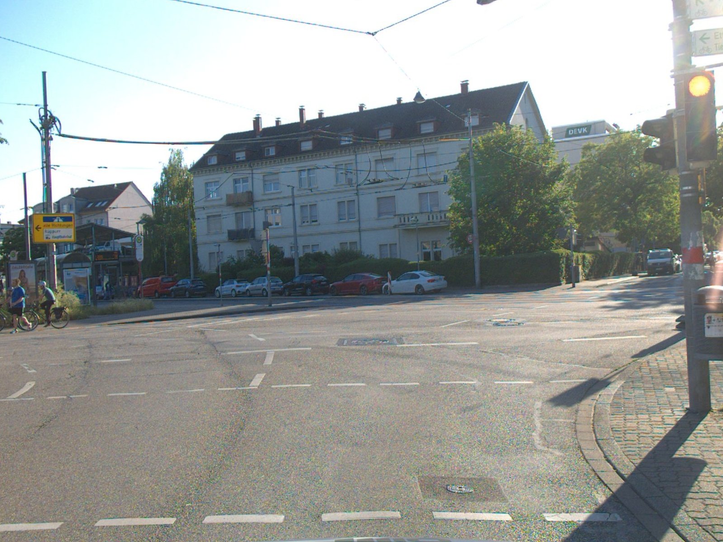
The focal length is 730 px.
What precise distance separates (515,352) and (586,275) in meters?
40.7

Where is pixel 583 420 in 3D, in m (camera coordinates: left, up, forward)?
(-2.16, -1.38, 7.15)

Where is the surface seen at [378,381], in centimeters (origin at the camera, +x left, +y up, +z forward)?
(-22, -136, 947)

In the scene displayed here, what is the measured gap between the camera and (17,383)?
10638 mm

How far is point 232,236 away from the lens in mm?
78059

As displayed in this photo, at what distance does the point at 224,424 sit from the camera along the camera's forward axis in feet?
23.6

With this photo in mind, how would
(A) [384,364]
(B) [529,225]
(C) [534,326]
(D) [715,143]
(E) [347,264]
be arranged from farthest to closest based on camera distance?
1. (E) [347,264]
2. (B) [529,225]
3. (C) [534,326]
4. (A) [384,364]
5. (D) [715,143]

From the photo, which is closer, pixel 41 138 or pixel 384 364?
pixel 384 364

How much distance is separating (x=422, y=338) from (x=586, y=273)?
39078 millimetres

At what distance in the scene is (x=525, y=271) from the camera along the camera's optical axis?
43688 mm

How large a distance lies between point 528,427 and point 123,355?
9.03 meters

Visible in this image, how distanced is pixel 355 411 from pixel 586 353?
210 inches

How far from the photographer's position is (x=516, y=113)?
68.0 metres

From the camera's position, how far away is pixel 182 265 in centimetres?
7531

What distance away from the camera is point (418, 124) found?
6882 centimetres

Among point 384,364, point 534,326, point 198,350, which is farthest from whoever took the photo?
point 534,326

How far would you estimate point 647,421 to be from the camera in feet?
22.6

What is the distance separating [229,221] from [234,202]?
2.49 meters

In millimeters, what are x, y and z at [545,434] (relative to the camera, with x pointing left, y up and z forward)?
(-1675, -1417, 6666)

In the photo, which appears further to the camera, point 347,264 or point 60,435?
point 347,264

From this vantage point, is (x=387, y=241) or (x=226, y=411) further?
(x=387, y=241)

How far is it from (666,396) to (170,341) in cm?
1061

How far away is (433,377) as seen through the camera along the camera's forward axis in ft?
31.9
